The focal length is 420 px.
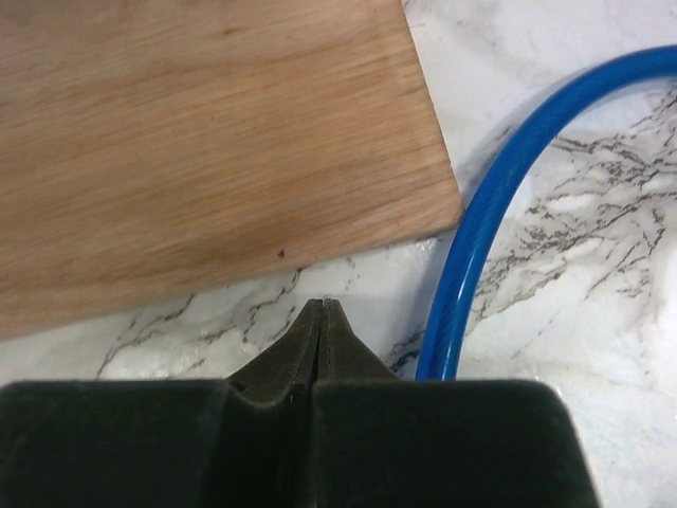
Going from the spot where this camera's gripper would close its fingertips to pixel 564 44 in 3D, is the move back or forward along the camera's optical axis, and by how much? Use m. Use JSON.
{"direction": "forward", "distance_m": 0.021}

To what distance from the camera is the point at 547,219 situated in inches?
6.29

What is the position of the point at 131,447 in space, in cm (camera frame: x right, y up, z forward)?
(-1.6, -1.4, 3.1)

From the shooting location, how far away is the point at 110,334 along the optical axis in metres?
0.153

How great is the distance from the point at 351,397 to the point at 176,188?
0.436 feet

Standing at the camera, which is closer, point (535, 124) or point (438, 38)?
point (535, 124)

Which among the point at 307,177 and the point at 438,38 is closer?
the point at 307,177

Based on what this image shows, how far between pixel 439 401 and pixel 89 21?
18.9 centimetres

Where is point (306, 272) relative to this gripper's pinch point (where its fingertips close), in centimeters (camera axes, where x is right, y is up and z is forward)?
(-0.7, 1.4, 0.7)

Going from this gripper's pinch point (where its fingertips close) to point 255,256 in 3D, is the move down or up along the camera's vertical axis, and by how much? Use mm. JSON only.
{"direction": "up", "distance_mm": 20}

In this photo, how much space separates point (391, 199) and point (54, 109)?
0.128 meters

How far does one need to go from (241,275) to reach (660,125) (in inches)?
6.87

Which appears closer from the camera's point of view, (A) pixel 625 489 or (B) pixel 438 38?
(A) pixel 625 489

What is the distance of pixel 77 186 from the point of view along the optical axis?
5.77 inches

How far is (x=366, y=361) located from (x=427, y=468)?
6.1cm

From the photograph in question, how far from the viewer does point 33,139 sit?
0.489 feet

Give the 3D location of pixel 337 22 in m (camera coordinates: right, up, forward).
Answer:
(-0.001, 0.088, 0.156)

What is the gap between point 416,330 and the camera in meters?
0.154

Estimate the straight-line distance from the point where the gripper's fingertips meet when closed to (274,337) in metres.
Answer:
0.021

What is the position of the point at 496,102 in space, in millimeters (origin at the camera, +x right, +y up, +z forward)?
(63, 62, 166)

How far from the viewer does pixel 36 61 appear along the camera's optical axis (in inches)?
6.03

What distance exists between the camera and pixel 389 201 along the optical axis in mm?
147

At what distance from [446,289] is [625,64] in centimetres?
11.2

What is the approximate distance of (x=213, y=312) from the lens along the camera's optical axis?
0.506 ft

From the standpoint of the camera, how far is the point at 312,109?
15.1 cm
